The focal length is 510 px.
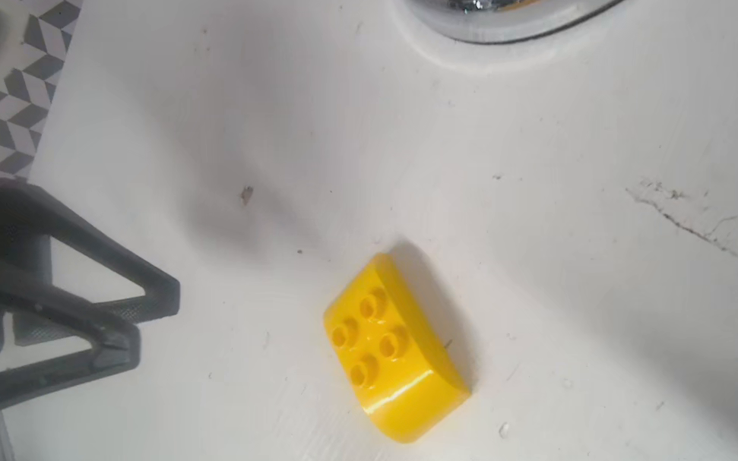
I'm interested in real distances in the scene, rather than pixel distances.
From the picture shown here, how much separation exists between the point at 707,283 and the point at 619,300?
2.0 centimetres

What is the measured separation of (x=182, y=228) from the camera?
0.907 feet

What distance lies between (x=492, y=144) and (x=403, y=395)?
0.084 m

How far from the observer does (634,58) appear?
162mm

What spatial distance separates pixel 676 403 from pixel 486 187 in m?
0.080

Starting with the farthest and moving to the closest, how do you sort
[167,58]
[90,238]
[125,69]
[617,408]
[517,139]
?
[125,69] > [167,58] > [90,238] > [517,139] > [617,408]

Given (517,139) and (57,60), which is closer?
(517,139)

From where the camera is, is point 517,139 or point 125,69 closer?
point 517,139

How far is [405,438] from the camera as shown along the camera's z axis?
171 millimetres

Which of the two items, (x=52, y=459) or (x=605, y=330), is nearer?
(x=605, y=330)

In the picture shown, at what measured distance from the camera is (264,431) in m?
0.215

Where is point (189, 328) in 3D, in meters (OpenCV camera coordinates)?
(-0.096, 0.049, 0.259)

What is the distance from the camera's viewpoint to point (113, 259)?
0.199 meters

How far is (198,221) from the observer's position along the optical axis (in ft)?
0.881

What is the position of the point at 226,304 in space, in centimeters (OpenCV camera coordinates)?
(-7.1, 3.5, 24.4)

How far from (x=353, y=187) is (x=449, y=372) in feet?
0.268

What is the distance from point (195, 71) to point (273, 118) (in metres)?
0.079

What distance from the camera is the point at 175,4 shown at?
1.045ft

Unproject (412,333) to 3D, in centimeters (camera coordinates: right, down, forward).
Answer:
(1.4, 3.2, 16.7)

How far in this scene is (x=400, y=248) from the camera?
193mm

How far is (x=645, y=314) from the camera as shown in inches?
5.74

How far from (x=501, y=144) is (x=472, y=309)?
5.2 centimetres

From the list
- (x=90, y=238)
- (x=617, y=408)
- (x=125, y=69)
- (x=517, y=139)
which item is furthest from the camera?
(x=125, y=69)
